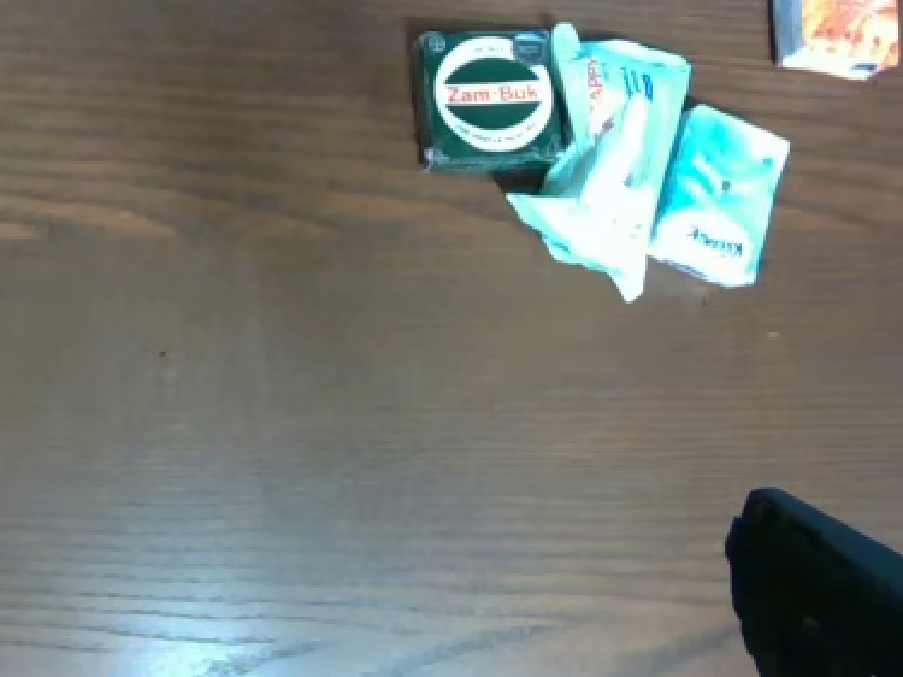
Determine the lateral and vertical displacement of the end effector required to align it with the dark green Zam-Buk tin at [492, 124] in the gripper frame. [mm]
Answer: It's 68 millimetres right and 30 millimetres down in the gripper's frame.
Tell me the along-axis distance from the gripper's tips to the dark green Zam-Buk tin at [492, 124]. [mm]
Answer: Around 281 millimetres forward.
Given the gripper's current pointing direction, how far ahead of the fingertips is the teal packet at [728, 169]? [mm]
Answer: 274 millimetres along the approach axis.
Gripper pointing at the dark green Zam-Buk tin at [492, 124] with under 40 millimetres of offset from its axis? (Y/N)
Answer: N
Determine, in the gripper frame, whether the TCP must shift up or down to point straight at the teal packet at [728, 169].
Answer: In the gripper's frame, pointing straight at the teal packet at [728, 169] requires the gripper to move down.
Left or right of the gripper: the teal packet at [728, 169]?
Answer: Going by the photo, right.
